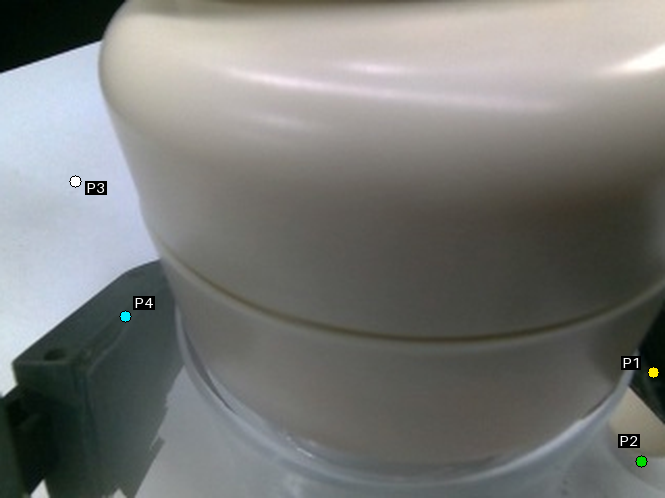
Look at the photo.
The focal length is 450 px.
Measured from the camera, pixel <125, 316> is 6.9 centimeters away.
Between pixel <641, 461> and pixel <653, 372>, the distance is 6.4 centimeters.
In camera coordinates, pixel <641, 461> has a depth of 12.0 centimeters.
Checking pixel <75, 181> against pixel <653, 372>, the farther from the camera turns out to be pixel <75, 181>.
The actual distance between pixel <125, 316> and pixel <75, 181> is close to 20.5 centimeters.
